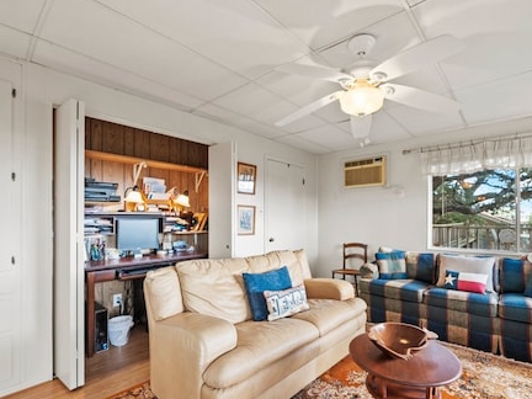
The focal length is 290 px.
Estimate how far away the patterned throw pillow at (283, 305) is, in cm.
233.2
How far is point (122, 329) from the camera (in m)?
3.04
